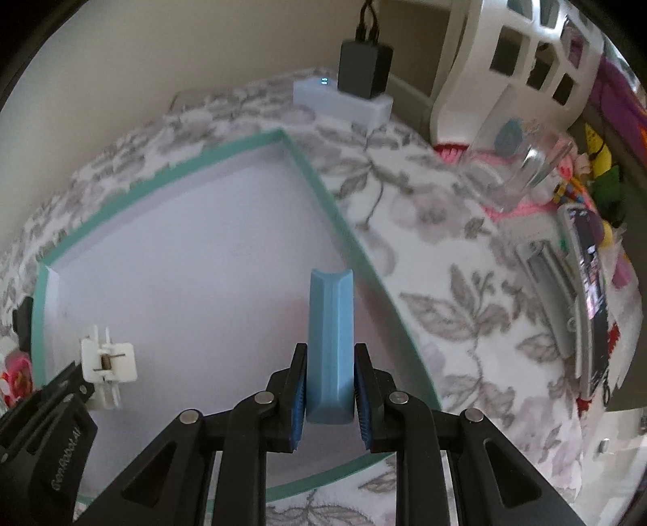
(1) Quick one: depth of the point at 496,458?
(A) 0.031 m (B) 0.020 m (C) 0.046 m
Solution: (C)
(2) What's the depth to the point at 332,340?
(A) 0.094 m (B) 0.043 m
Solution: (A)
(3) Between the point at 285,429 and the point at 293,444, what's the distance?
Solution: 0.006 m
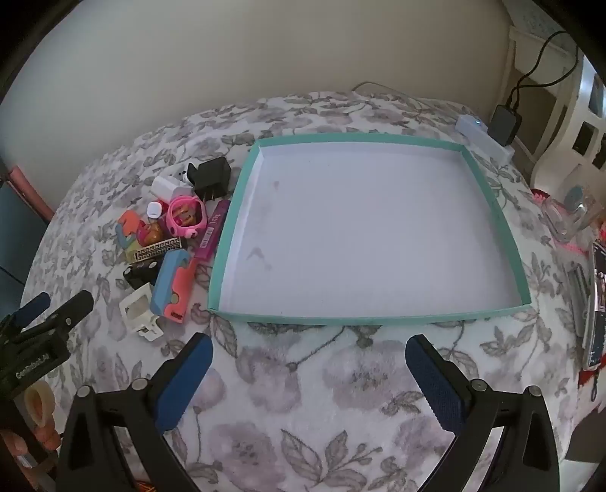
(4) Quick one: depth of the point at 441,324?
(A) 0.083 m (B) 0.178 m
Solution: (B)
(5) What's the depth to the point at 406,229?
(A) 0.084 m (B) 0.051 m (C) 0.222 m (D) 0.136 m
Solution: (C)
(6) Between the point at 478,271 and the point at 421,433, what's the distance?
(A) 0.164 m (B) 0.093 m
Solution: (A)
